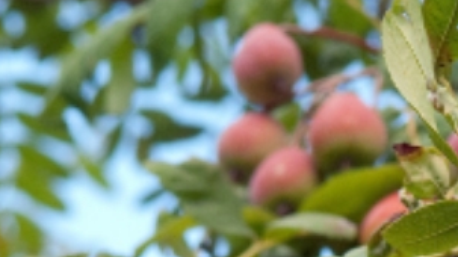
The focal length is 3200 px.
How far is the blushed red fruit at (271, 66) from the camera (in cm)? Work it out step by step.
Edge pixels: (268, 22), (268, 110)
True span ≈ 2.8 cm
Apparent span = 110 - 22 = 88 px
Depth = focal length * true span / apparent span = 3200 * 2.8 / 88 = 101.8 cm
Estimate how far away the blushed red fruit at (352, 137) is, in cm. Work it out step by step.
Edge pixels: (336, 91), (336, 169)
True span ≈ 2.3 cm
Apparent span = 169 - 91 = 78 px
Depth = focal length * true span / apparent span = 3200 * 2.3 / 78 = 94.4 cm
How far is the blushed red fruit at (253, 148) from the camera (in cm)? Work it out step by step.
Edge pixels: (223, 168), (274, 119)
True span ≈ 2.2 cm
Apparent span = sqrt((274 - 223)^2 + (168 - 119)^2) = 71 px
Depth = focal length * true span / apparent span = 3200 * 2.2 / 71 = 99.2 cm
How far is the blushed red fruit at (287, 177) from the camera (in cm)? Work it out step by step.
Edge pixels: (250, 177), (317, 177)
True span ≈ 2.0 cm
Apparent span = 317 - 250 = 67 px
Depth = focal length * true span / apparent span = 3200 * 2.0 / 67 = 95.5 cm
